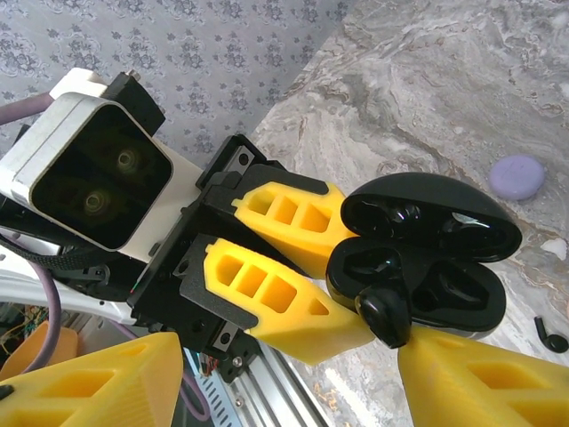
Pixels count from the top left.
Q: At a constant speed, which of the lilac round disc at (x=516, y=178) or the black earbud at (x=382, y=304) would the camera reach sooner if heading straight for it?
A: The black earbud
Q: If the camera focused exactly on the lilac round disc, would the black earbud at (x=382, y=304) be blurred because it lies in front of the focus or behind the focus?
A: In front of the focus
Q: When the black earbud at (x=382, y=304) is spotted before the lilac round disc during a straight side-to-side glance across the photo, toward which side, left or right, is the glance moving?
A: Right
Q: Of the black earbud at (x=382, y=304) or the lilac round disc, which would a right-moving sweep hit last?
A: The lilac round disc
